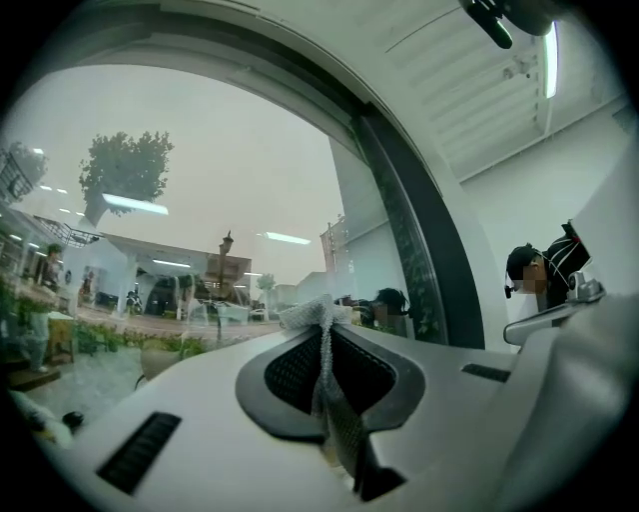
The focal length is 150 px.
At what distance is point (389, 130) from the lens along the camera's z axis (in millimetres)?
657

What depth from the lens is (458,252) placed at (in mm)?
386

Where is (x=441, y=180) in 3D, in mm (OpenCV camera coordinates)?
(1193, -734, 1172)

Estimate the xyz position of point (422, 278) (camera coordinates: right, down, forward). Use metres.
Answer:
(0.357, 0.085, 0.470)

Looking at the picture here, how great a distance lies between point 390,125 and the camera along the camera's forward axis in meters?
0.649

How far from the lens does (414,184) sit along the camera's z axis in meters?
0.534

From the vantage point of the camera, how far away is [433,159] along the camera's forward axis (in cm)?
122.0

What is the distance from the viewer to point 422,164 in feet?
1.671

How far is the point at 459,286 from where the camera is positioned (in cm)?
36.8

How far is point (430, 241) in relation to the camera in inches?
18.35

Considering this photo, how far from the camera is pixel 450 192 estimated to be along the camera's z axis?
43.84 inches

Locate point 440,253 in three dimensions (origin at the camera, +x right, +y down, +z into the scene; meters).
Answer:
(0.403, -0.003, 0.433)

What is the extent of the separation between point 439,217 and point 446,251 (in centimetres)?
12.5
